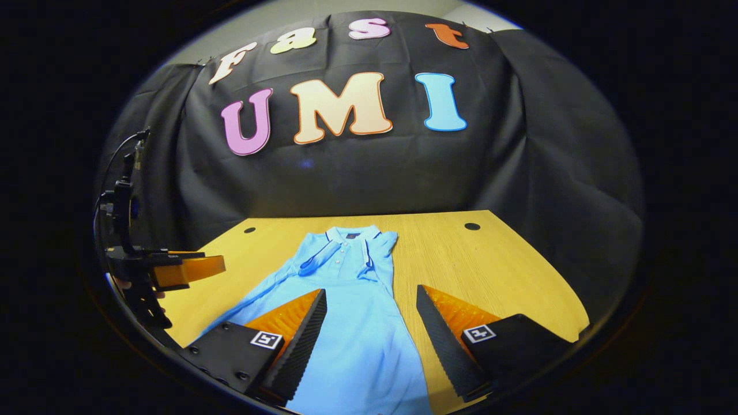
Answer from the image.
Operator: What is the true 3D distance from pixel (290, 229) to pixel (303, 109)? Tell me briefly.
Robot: Straight-line distance, pixel (290, 229) to pixel (303, 109): 0.494 metres.
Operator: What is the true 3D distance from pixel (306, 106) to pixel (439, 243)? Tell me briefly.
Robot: Straight-line distance, pixel (306, 106) to pixel (439, 243): 0.668 metres.
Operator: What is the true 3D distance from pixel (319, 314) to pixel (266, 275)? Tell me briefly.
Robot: Straight-line distance, pixel (319, 314) to pixel (266, 275): 0.349 metres.
